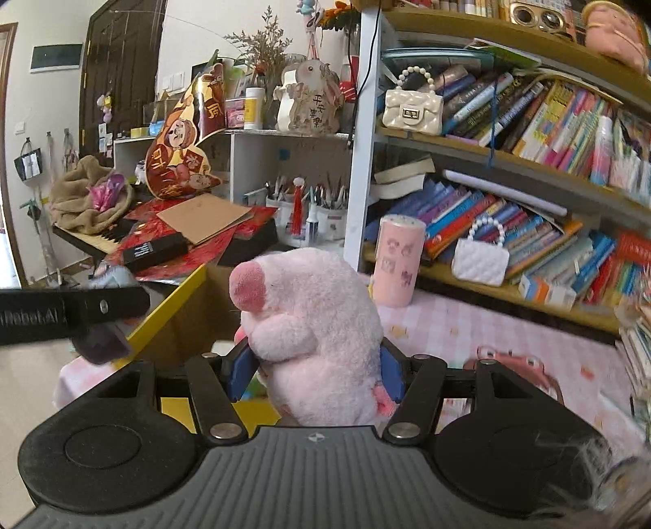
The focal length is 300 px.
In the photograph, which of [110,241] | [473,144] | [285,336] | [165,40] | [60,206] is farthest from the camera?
[165,40]

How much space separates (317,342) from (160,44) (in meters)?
1.78

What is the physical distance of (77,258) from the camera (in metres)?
2.06

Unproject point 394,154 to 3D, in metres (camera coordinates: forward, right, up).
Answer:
(0.693, 0.196, 0.288)

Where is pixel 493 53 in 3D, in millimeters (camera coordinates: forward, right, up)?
(413, 361, 438)

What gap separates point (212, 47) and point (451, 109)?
1.05 metres

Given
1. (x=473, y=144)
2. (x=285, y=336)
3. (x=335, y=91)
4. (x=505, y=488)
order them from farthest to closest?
1. (x=335, y=91)
2. (x=473, y=144)
3. (x=285, y=336)
4. (x=505, y=488)

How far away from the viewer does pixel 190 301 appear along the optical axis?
38.6 cm

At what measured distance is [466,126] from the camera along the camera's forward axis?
0.55m

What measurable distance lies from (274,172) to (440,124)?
65.1 cm

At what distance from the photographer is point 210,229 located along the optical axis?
28.78 inches

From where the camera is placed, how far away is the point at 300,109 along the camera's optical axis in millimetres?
604

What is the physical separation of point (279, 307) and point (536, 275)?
2.370 feet

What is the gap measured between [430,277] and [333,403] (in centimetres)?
61.0

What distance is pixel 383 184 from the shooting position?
26.46 inches

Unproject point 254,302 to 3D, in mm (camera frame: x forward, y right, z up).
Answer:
(118, -24, -12)

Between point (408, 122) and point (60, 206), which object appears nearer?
point (408, 122)

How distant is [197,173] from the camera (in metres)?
0.85

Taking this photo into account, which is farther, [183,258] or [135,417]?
[183,258]

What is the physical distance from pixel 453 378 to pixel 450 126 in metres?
0.64

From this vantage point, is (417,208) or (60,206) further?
(60,206)

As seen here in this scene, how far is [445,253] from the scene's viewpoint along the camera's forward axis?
2.235 ft

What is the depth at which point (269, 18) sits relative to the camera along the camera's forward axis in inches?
26.02
